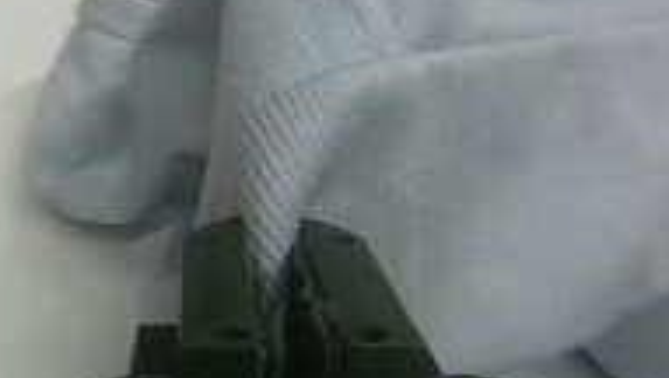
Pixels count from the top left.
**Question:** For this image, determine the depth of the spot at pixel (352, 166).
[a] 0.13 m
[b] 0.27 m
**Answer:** [a]

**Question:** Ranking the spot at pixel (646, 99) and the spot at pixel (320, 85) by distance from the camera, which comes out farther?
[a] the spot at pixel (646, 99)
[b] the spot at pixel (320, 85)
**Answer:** [a]

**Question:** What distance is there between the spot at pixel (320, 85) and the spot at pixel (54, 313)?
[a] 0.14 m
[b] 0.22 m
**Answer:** [a]

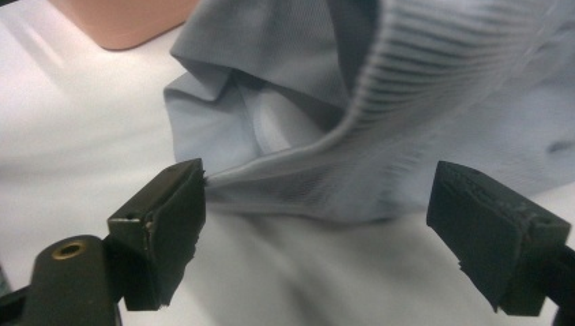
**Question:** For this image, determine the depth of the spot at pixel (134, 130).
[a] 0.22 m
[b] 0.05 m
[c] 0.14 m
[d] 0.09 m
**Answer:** [a]

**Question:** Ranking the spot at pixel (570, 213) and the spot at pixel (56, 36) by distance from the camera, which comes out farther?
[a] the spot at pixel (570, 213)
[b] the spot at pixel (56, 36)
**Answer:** [b]

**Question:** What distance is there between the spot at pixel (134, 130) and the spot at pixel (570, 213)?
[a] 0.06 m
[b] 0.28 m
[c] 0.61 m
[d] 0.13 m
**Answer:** [b]

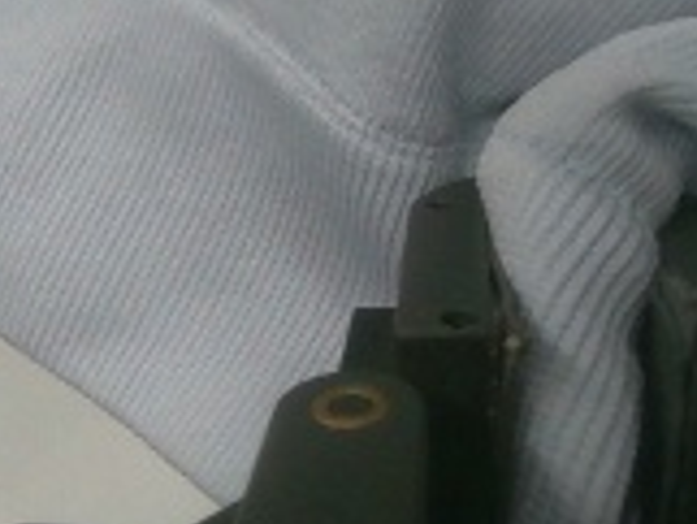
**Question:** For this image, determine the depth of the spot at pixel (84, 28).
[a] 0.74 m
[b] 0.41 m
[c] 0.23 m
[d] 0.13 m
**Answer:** [d]

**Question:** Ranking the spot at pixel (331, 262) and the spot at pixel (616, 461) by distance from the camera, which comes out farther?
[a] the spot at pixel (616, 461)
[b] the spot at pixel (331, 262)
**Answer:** [b]

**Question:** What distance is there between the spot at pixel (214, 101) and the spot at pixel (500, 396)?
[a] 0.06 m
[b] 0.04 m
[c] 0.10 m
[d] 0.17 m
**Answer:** [a]

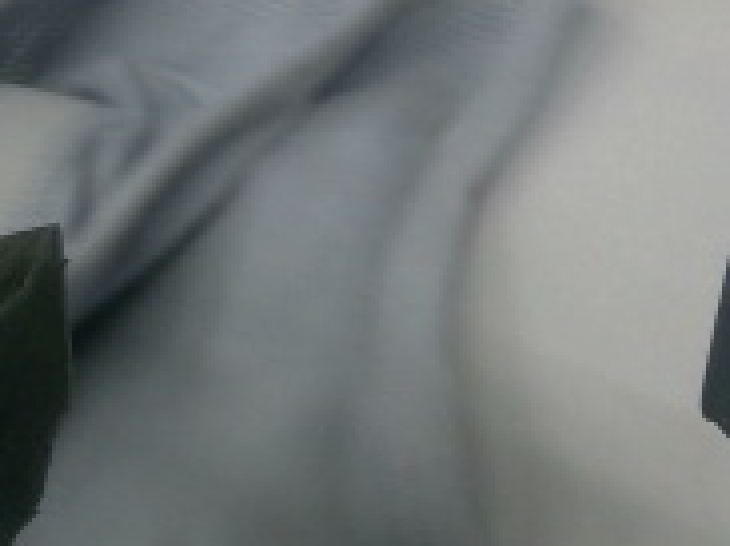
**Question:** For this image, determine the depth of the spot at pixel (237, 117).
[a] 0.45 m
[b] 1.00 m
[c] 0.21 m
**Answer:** [c]

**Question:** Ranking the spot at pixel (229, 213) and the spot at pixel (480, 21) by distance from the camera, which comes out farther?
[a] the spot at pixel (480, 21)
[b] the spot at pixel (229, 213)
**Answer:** [a]

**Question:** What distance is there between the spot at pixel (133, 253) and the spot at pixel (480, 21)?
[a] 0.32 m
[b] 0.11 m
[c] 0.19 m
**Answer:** [b]

